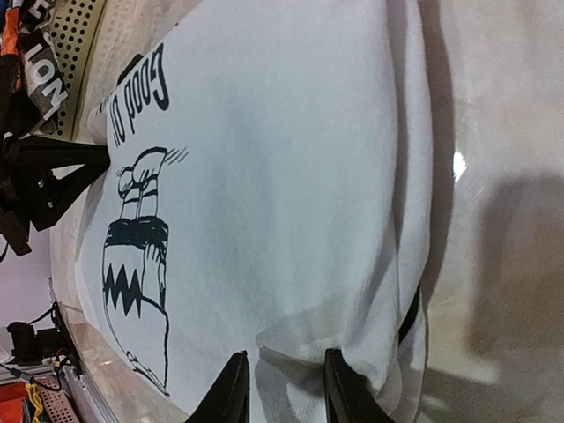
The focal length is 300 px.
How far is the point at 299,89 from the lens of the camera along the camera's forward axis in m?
0.10

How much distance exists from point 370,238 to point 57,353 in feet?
2.23

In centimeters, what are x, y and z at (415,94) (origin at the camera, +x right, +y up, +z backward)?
(3.7, 3.3, -7.6)

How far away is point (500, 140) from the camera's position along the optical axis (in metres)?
0.07

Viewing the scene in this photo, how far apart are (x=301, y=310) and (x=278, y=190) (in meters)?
0.04

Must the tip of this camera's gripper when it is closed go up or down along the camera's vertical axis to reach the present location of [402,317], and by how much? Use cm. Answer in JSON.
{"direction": "up", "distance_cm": 2.2}

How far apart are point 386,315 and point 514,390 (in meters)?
0.06

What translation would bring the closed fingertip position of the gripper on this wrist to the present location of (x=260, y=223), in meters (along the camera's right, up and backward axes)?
(-0.010, 0.048, -0.021)

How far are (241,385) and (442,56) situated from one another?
0.12m

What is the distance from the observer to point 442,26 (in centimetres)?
8.0

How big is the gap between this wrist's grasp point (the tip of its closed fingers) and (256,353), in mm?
23

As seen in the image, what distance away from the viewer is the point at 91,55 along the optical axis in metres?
0.35

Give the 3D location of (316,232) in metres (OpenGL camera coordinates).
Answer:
(0.011, -0.007, -0.096)

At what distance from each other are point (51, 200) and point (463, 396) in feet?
0.94

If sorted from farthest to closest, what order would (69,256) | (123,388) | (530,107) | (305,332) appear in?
(69,256) → (123,388) → (305,332) → (530,107)

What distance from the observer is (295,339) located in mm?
99

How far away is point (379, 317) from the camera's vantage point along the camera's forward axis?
80 millimetres

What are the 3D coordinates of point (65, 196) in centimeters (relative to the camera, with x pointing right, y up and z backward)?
(-17.9, 1.2, -20.2)

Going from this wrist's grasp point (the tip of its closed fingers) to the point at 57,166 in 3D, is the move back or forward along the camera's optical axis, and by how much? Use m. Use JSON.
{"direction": "forward", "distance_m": 0.093}

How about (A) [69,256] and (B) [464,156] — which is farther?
(A) [69,256]

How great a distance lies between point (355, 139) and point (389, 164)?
1.3 centimetres

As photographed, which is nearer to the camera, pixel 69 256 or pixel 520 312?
pixel 520 312

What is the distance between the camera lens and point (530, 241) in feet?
0.22

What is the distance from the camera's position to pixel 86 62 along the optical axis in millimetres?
366

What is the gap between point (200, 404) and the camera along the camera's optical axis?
0.202 feet

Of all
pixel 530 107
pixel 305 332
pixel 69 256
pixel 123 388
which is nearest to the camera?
pixel 530 107
